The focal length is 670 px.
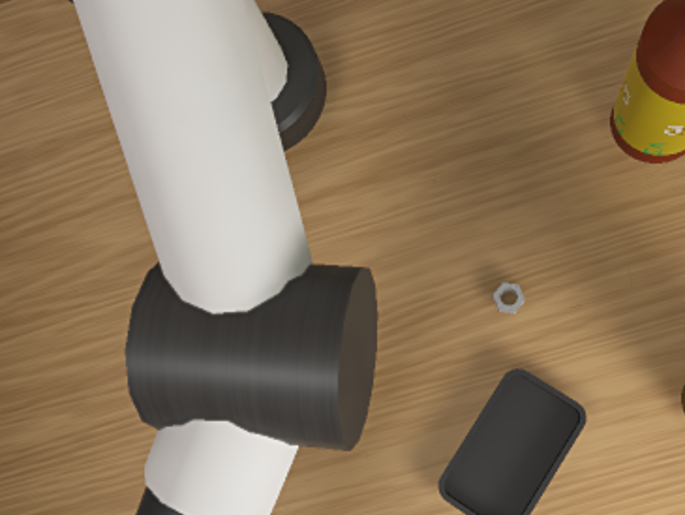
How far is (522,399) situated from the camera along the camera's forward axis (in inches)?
17.70

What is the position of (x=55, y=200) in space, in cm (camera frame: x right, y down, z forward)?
(-22.9, -4.4, 57.0)

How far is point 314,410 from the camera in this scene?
255mm

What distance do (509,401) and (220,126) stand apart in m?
0.29

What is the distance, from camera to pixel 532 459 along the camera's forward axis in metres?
0.44

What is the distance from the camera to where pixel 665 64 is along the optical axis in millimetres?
376

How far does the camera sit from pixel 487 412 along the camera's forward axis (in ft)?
1.45

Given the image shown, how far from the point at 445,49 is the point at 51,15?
0.34 meters

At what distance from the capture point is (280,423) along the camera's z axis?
0.869ft

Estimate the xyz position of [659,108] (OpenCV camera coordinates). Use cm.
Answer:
(19.2, -9.0, 40.4)

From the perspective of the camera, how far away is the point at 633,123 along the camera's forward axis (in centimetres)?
44.1

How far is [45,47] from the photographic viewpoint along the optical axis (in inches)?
23.89

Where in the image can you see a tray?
[511,452]
